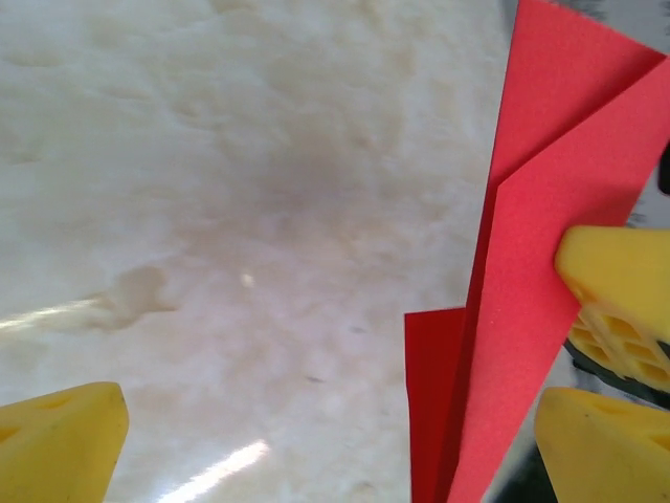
Does the paper at (x=529, y=314) appear on the right-hand side relative to the gripper? Reply YES or NO.
YES
if the hand moves 2in straight ahead, does it still fall short of the paper at (x=529, y=314)
Reply YES or NO.
NO
